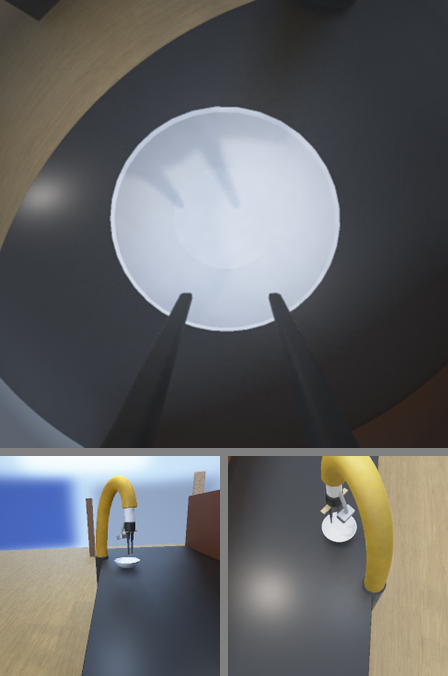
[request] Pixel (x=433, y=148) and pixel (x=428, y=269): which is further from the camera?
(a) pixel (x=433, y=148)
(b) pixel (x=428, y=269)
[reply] b
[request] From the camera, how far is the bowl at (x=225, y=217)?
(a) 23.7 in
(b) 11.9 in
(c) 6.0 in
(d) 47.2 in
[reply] c
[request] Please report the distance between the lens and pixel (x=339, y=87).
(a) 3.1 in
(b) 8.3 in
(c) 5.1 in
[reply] c
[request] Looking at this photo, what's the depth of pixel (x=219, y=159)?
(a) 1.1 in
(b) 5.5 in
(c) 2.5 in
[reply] b
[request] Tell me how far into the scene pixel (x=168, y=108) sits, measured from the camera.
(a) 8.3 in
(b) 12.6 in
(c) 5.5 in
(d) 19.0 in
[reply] c
